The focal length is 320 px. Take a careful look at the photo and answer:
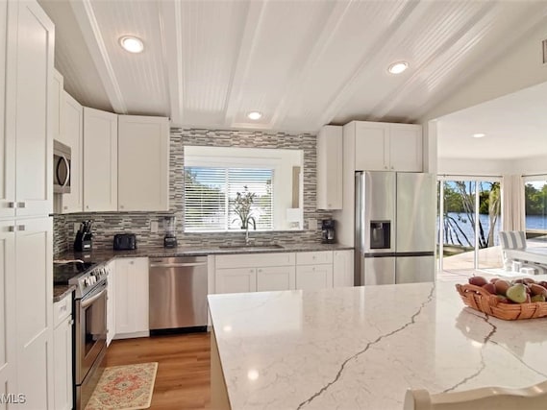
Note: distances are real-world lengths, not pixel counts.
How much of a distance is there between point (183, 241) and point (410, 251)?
9.07 ft

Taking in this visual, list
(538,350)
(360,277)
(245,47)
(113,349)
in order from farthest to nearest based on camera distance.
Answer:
1. (360,277)
2. (113,349)
3. (245,47)
4. (538,350)

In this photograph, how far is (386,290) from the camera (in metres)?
2.00

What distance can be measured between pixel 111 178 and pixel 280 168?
2886mm

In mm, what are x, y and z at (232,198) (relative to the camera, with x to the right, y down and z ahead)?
(-674, -110, 5228)

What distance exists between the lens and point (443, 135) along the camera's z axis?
4607 millimetres

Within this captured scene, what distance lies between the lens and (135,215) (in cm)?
387

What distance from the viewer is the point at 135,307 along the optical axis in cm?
338

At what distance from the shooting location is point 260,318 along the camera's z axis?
1458mm

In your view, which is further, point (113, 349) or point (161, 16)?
point (113, 349)

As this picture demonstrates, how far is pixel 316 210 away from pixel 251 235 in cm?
97

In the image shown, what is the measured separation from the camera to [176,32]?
7.90 ft

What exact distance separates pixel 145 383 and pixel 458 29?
382cm

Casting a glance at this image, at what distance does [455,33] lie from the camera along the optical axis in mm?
2703

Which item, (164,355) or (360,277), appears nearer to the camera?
(164,355)

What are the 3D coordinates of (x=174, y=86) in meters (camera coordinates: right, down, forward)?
(-0.95, -1.14, 3.08)

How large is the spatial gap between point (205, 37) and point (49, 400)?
262 centimetres

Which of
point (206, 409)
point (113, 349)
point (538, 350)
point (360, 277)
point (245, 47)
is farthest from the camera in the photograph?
point (360, 277)

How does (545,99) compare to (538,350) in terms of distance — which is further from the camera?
(545,99)

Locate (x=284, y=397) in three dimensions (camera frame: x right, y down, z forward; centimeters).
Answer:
(3, 51, 86)

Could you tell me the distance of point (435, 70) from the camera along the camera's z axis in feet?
10.4

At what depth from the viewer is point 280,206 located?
219 inches

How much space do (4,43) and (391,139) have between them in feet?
12.1
